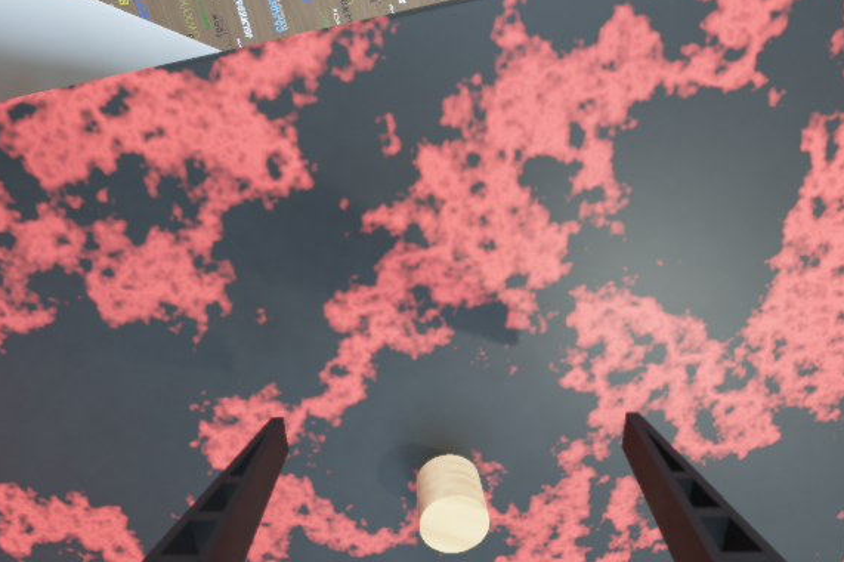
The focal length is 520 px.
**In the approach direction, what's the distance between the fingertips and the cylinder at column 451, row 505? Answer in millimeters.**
13 mm

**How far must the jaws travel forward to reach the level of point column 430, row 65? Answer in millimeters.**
43 mm

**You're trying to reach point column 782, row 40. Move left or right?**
Right

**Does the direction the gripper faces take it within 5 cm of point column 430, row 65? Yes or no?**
No

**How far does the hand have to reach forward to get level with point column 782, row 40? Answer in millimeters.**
54 mm

